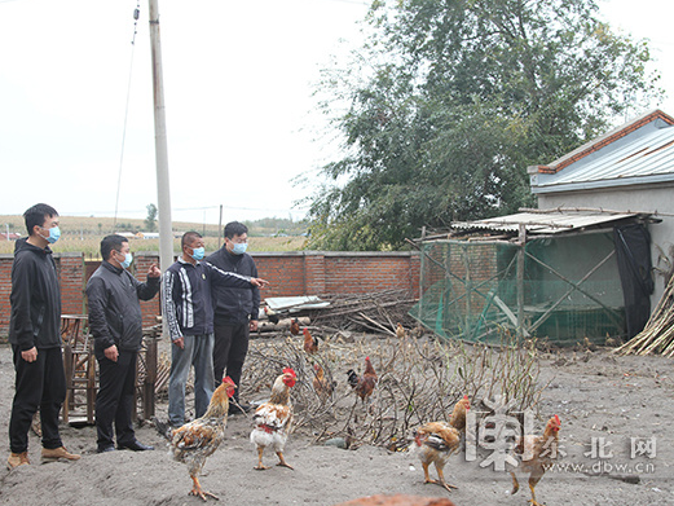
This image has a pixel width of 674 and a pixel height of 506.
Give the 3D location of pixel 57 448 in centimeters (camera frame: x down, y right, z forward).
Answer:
(162, -232, 497)

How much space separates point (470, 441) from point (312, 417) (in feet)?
5.14

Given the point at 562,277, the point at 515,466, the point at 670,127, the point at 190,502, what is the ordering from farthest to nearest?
the point at 670,127
the point at 562,277
the point at 515,466
the point at 190,502

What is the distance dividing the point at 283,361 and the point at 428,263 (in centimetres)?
806

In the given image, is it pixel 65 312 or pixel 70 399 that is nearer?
pixel 70 399

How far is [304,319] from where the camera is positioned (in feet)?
45.8

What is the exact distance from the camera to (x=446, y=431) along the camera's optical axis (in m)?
4.04

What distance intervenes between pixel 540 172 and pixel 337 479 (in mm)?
12995

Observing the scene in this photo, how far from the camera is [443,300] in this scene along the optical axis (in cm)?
1294

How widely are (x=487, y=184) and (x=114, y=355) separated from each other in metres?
15.7

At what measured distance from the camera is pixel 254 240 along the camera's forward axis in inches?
931

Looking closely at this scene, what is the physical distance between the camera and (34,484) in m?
4.26

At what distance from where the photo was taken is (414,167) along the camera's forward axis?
1949cm

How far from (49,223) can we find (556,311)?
367 inches

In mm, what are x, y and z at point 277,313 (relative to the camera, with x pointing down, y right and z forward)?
(1382, -1355, 13766)

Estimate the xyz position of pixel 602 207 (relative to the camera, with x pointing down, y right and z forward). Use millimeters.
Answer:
(-1033, 6051, 14085)

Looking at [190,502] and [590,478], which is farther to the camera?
[590,478]

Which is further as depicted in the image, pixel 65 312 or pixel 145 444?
pixel 65 312

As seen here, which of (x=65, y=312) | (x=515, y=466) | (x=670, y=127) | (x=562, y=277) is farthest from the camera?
(x=670, y=127)

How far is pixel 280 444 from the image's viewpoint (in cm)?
440

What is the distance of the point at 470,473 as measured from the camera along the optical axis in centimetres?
462

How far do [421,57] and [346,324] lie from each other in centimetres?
1141

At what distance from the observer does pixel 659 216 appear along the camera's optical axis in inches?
502
